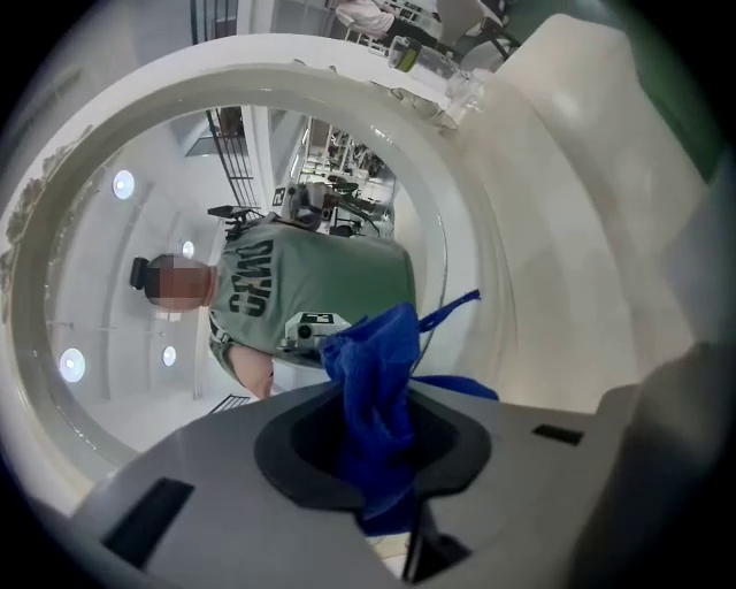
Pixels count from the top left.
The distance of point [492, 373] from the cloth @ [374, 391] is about 0.126 m.
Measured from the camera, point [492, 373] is 0.132 m away.
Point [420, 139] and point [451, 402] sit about 0.266 m from each other.
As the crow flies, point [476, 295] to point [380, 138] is 0.228 m.
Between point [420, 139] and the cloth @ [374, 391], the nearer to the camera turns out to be the cloth @ [374, 391].
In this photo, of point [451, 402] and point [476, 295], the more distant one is point [476, 295].
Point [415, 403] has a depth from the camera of 0.075 m.
